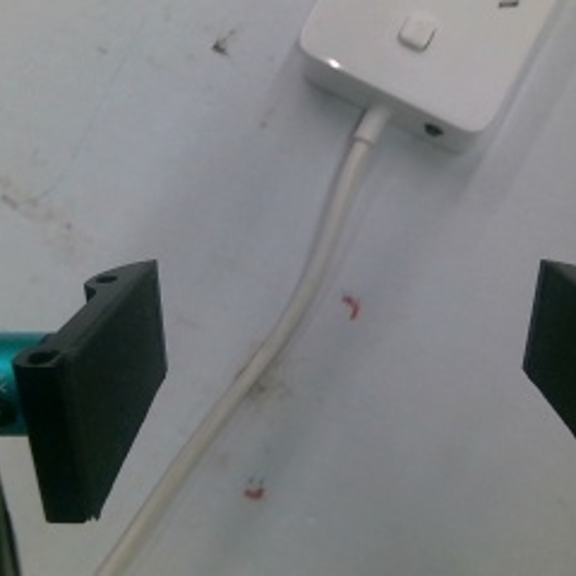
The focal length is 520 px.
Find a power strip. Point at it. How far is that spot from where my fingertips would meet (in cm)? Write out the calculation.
Where the fingertips would meet: at (344, 322), depth ~ 11.4 cm
Power strip: at (421, 56), depth ~ 20.8 cm
Forward = object depth - fingertip depth = 20.8 - 11.4 = 9.4 cm
Right of the fingertips ~ 3.9 cm
Down from the fingertips ~ -10.0 cm
Straight-line distance = sqrt(forward**2 + right**2 + down**2) = sqrt(9.4**2 + 3.9**2 + (-10.0)**2) = 14.3 cm
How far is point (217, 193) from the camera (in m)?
0.244
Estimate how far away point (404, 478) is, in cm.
23.3
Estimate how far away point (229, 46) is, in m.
0.245
